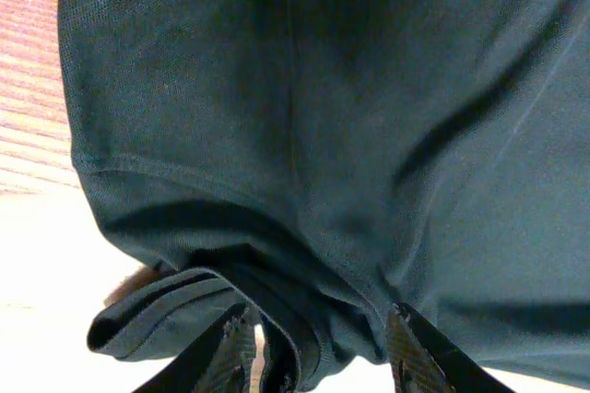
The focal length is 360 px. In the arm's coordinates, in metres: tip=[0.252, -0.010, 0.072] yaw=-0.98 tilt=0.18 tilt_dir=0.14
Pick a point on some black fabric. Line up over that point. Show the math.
Black fabric: pixel (412, 145)
Where the gripper would land: (306, 217)
Gap right in the image: about 0.049 m
Gap up in the image: about 0.035 m
Image right, in the arm's axes = (cos(yaw), sin(yaw)) = (cos(-0.98), sin(-0.98)) = (0.557, -0.830)
Image up, in the arm's axes = (-sin(yaw), cos(yaw)) = (0.830, 0.557)
Move = gap right * image right + gap up * image up = 0.049 * (0.557, -0.830) + 0.035 * (0.830, 0.557) = (0.056, -0.021) m
New position = tip + move = (0.252, -0.010) + (0.056, -0.021) = (0.308, -0.031) m
Distance to move = sqrt(0.056^2 + (-0.021)^2) = 0.060 m
Lined up before the move (within 0.02 m)? 0.060 >= 0.02, so no
